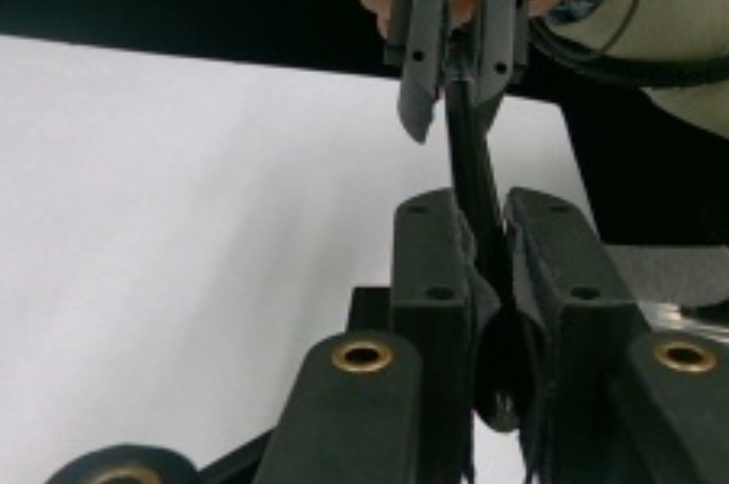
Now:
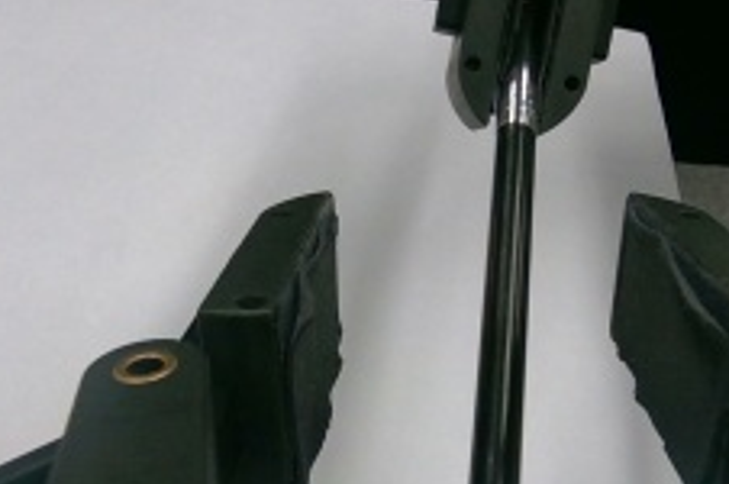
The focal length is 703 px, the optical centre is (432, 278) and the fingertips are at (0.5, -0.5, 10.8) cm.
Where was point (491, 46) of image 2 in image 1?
[431, 43]
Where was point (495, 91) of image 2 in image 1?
[436, 80]
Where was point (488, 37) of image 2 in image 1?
[428, 35]
